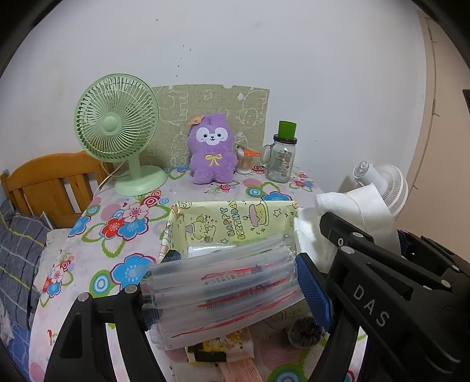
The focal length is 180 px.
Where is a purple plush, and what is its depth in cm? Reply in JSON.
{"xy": [214, 161], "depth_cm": 48.3}
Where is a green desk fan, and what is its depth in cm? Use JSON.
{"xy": [116, 113], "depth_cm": 27.8}
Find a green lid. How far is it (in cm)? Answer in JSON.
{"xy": [286, 132], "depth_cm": 46.7}
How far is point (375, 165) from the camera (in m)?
0.756
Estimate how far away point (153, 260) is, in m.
0.280
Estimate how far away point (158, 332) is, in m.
0.066
